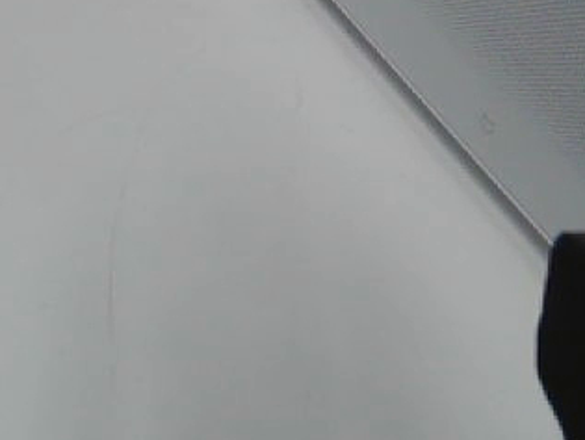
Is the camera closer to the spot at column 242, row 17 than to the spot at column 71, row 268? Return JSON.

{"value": false}

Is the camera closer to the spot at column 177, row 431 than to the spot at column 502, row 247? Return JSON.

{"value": true}

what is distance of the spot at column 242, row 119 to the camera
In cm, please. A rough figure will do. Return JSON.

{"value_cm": 47}

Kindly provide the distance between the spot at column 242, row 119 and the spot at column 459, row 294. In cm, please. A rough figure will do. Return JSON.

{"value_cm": 14}

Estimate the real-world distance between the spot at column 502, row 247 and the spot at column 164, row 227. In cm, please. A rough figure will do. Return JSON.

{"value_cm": 16}

